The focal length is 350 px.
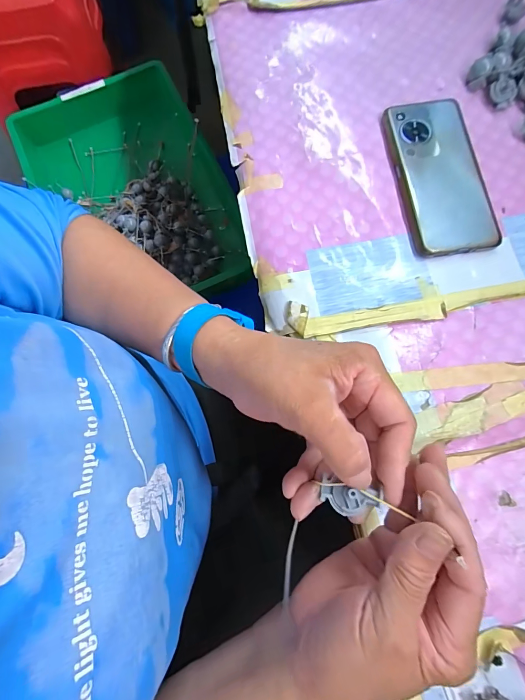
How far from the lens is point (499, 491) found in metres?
0.285

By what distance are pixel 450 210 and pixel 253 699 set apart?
405 millimetres

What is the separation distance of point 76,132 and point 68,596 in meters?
0.947

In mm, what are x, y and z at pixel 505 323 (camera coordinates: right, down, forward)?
(216, -24, 309)

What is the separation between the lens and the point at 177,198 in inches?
29.63

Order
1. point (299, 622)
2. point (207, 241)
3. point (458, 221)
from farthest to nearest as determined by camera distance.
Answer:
point (207, 241) > point (458, 221) > point (299, 622)

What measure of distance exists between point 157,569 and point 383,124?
446mm

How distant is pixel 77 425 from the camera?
7.75 inches

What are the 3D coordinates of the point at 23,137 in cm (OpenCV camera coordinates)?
(-53.8, -47.7, 78.3)

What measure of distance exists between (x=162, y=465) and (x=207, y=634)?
0.150 m

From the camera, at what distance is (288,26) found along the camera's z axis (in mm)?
395

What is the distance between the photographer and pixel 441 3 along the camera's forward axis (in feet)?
1.286

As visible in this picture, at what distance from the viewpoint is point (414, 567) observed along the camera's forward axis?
0.179m

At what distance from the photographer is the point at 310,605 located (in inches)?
8.46

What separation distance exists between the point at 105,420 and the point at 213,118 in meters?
0.856

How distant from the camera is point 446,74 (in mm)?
371

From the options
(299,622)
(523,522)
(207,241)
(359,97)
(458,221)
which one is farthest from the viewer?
(207,241)

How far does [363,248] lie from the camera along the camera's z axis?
333 millimetres

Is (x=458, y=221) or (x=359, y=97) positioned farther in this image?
(x=359, y=97)

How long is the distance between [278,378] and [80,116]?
2.986 feet

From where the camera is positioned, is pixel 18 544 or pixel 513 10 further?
pixel 513 10

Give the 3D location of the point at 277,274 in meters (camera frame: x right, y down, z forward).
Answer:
(0.014, -0.071, 0.329)

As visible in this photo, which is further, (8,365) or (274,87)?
(274,87)
